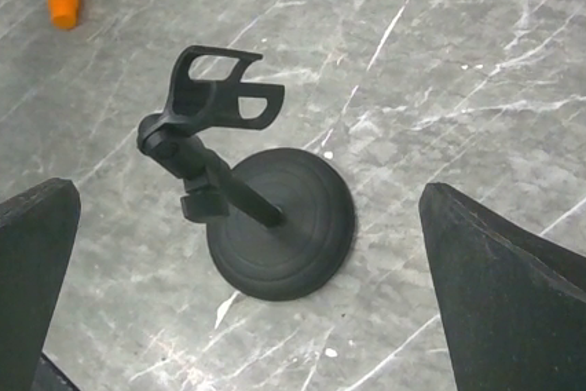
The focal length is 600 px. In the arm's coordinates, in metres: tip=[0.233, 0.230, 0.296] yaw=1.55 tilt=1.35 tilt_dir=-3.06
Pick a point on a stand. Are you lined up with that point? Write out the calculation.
Stand: at (279, 223)
Where the gripper would land if lowered straight down: (436, 326)
Error right in the picture ≈ -0.102 m
Error up in the picture ≈ 0.074 m
Picture right, in the arm's axes = (cos(yaw), sin(yaw)) = (cos(1.55), sin(1.55)) = (0.021, 1.000)
Picture up, in the arm's axes = (-sin(yaw), cos(yaw)) = (-1.000, 0.021)
Move = error right × picture right + error up × picture up = -0.102 × (0.021, 1.000) + 0.074 × (-1.000, 0.021) = (-0.076, -0.100) m
Goal = tip + move = (0.233, 0.230) + (-0.076, -0.100) = (0.157, 0.130) m
Distance to move = √((-0.076)² + (-0.100)²) = 0.126 m
Lined up (within 0.02 m)? 0.126 ≥ 0.02, so no
